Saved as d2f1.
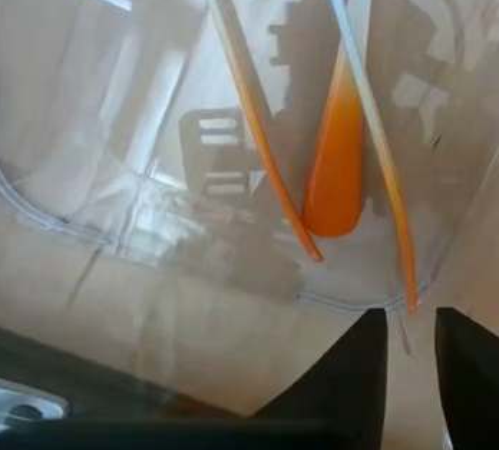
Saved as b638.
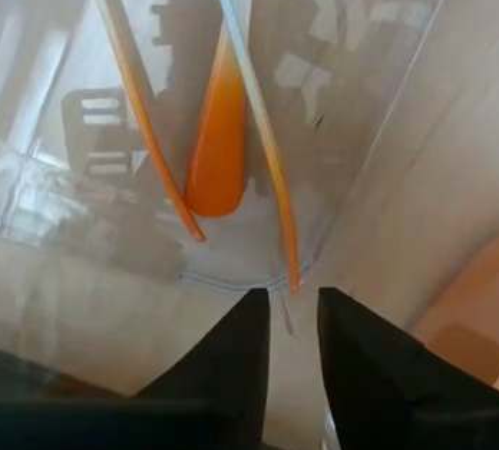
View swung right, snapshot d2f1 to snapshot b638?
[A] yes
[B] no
A

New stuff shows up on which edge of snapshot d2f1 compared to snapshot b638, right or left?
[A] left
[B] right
A

